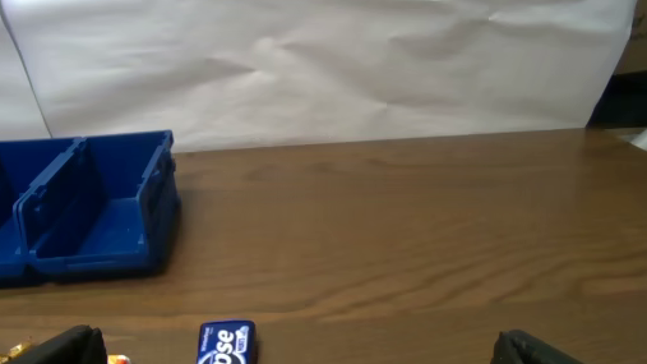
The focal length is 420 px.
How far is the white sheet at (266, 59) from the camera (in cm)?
56.3
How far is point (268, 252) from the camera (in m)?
0.404
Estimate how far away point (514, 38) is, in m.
0.557
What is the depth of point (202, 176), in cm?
54.6
